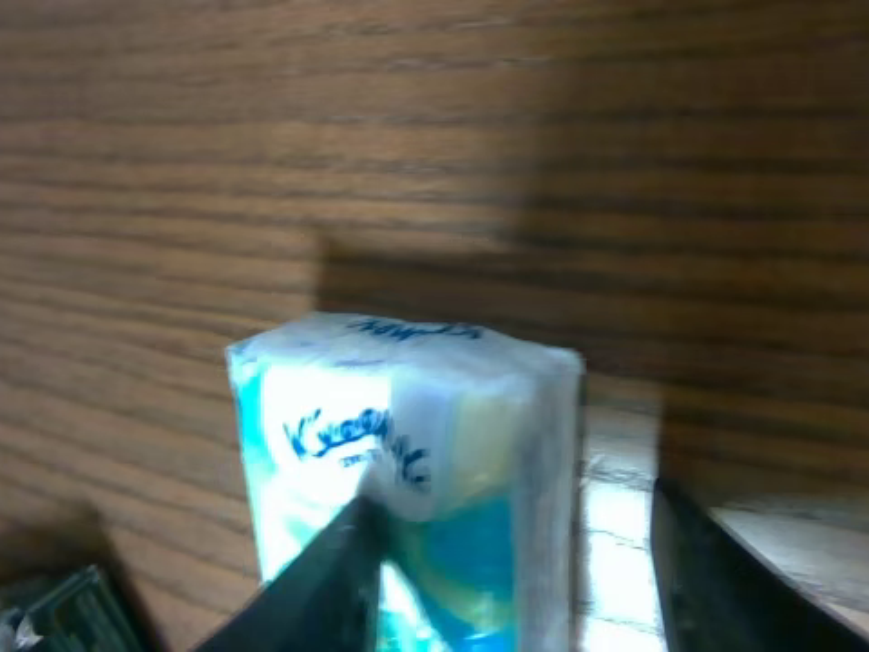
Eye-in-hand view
Prompt: Exercise: find the lateral displacement from the fingertips to the tissue pack located at column 417, row 415. No need to be exact.
Response: Roughly 0.01 m to the left for the tissue pack located at column 417, row 415.

